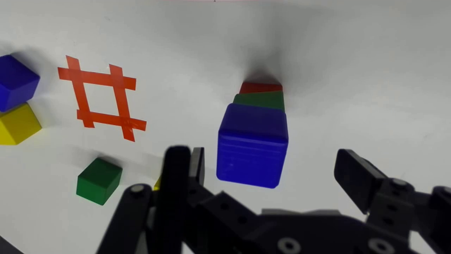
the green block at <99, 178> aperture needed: 6.1 cm
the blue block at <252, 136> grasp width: 4.9 cm
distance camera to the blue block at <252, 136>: 17.0 cm
